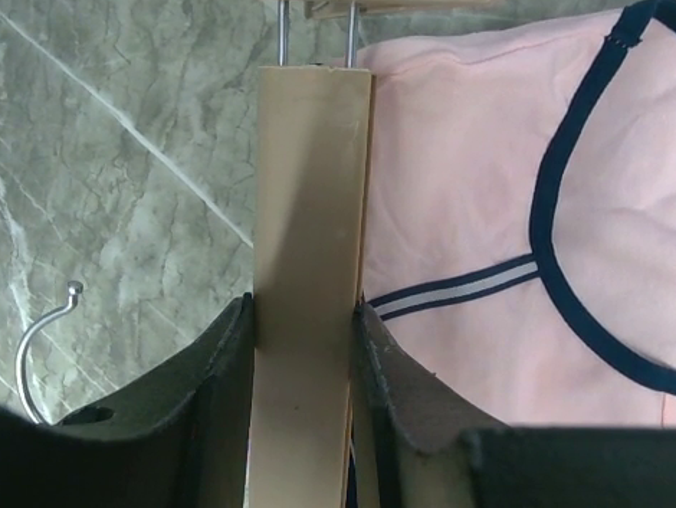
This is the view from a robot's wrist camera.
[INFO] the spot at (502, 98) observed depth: 19.3 centimeters
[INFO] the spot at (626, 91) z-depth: 18.9 centimeters
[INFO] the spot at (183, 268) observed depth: 20.5 centimeters
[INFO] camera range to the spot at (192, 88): 20.2 centimeters
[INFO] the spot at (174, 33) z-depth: 20.1 centimeters
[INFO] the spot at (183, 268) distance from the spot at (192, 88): 6.5 centimeters
